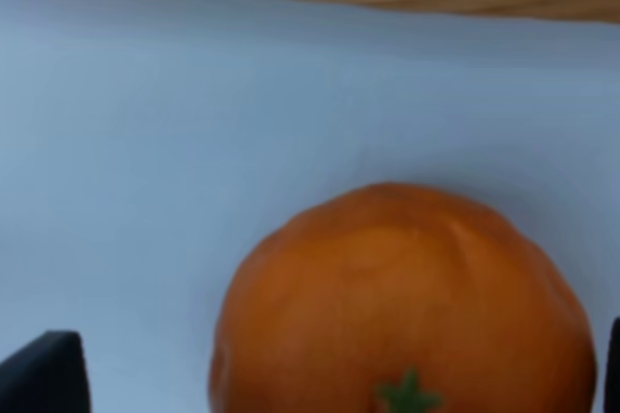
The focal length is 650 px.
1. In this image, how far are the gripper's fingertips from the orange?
approx. 18 millimeters
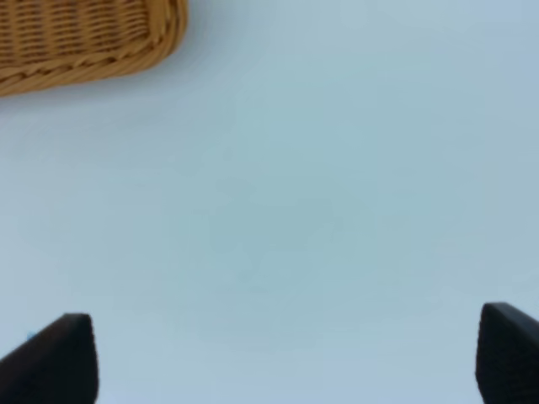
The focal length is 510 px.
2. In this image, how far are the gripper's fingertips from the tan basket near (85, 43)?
approx. 319 millimeters
